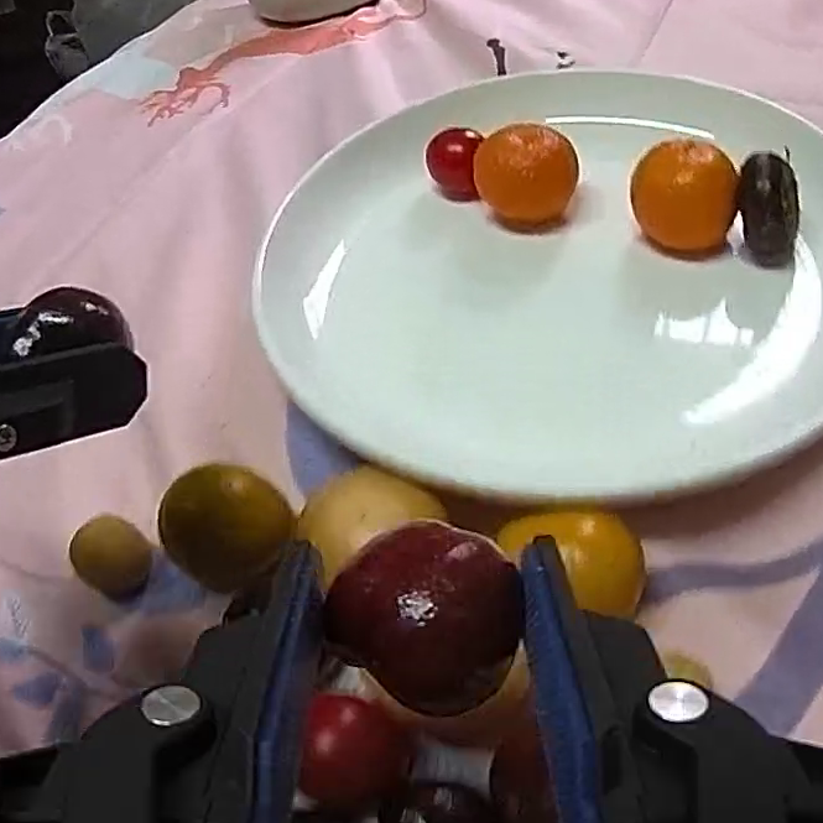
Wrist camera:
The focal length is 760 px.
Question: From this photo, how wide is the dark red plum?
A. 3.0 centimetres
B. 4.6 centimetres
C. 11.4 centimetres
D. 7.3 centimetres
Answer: A. 3.0 centimetres

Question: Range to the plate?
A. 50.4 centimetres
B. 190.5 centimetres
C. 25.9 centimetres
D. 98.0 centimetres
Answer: C. 25.9 centimetres

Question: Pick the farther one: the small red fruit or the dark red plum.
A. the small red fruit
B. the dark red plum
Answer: A. the small red fruit

